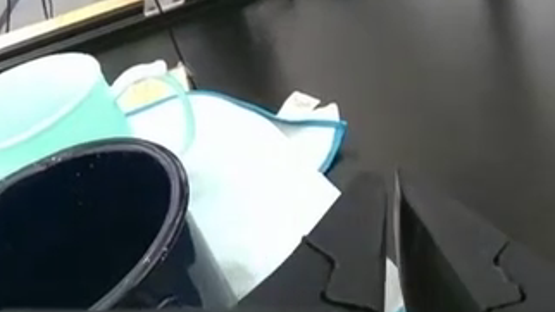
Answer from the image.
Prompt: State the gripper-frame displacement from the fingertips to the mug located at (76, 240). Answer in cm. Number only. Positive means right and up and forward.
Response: (-12, -8, +11)

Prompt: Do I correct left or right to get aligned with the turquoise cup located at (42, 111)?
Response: left

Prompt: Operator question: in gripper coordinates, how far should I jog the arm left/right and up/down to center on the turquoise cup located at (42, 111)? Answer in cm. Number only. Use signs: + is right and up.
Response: (-15, -4)

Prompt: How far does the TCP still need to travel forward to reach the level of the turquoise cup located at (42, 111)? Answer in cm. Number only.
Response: 15

